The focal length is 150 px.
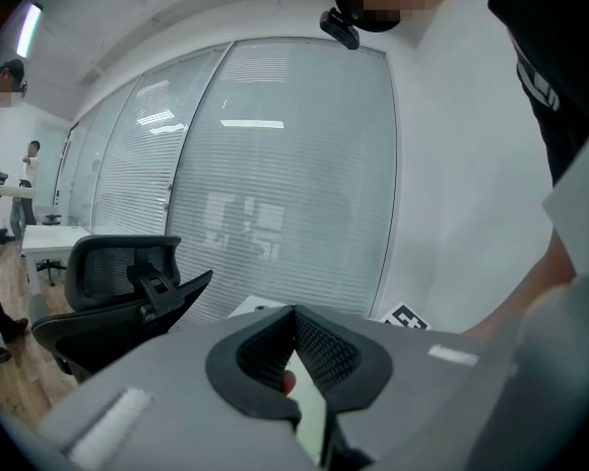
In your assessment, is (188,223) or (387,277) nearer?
(387,277)

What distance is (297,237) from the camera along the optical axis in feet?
2.07

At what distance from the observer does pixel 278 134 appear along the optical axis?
0.62 m

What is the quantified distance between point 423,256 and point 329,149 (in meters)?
0.64

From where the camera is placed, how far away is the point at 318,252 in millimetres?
629

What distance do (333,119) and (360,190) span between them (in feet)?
1.19

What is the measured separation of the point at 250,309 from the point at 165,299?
1.078 feet

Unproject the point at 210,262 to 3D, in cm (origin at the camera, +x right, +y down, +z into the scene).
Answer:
(-39.0, 12.7, 66.0)

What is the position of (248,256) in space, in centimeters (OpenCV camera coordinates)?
(-20.1, 9.1, 64.8)

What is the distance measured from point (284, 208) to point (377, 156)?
481mm

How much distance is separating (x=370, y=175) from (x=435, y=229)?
1.334ft

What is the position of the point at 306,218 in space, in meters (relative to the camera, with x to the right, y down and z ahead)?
(0.048, -0.069, 0.626)

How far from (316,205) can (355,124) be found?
1.461 feet

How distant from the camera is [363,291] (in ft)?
2.04

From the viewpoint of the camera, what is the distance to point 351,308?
628mm

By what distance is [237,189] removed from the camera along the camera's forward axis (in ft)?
2.10

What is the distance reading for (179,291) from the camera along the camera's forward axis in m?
0.29

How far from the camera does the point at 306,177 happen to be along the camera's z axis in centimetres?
61.9

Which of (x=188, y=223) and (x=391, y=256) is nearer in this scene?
(x=391, y=256)

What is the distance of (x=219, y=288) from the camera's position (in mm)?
661
